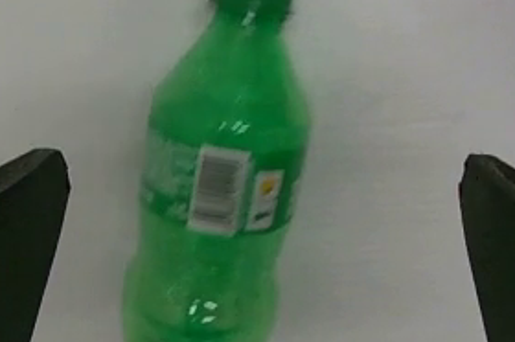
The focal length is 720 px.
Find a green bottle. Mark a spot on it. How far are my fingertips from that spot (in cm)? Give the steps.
Where the fingertips would meet: pixel (259, 169), depth ≈ 14.9 cm
Green bottle: pixel (228, 118), depth ≈ 24.0 cm
Forward = object depth - fingertip depth = 24.0 - 14.9 = 9.1 cm
Right of the fingertips ≈ -1.4 cm
Down from the fingertips ≈ -0.7 cm
Total distance = sqrt(forward^2 + right^2 + down^2) = sqrt(9.1^2 + (-1.4)^2 + (-0.7)^2) = 9.2 cm
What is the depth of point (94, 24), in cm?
28.4
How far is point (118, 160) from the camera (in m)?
0.299
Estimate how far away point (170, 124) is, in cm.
24.7
